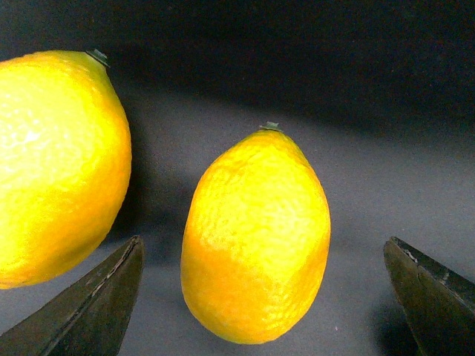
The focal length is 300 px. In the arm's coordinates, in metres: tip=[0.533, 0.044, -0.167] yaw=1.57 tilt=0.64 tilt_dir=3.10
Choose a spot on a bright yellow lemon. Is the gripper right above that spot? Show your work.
Bright yellow lemon: pixel (256, 237)
Where the gripper would land: (260, 247)
Offset right in the picture ~ -0.002 m
Offset up in the picture ~ 0.004 m
Picture right, in the arm's axes = (cos(yaw), sin(yaw)) = (cos(1.57), sin(1.57)) = (0.001, 1.000)
Picture up, in the arm's axes = (-sin(yaw), cos(yaw)) = (-1.000, 0.001)
Move = offset right * picture right + offset up * picture up = -0.002 * (0.001, 1.000) + 0.004 * (-1.000, 0.001) = (-0.004, -0.002) m
Target = tip + move = (0.533, 0.044) + (-0.004, -0.002) = (0.529, 0.042) m
Length of the move = sqrt((-0.004)**2 + (-0.002)**2) = 0.004 m
Lined up (within 0.02 m)? 0.004 < 0.02, so yes
